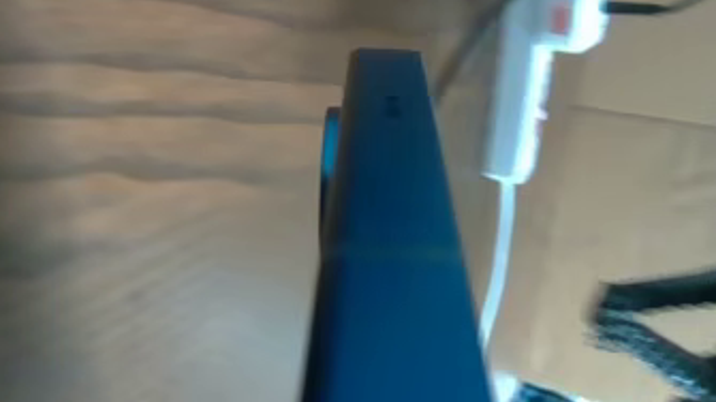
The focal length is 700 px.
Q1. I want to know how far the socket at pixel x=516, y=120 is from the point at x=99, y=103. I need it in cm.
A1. 37.4 centimetres

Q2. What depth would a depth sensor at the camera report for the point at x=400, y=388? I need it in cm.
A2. 6.1 centimetres

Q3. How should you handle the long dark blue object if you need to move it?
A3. Grip it gently by its sides and move it slowly so that it doesn't bump anything.

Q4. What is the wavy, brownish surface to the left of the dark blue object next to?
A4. The dark blue object

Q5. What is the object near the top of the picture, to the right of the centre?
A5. It looks like a white power strip with a cable coming out of it.

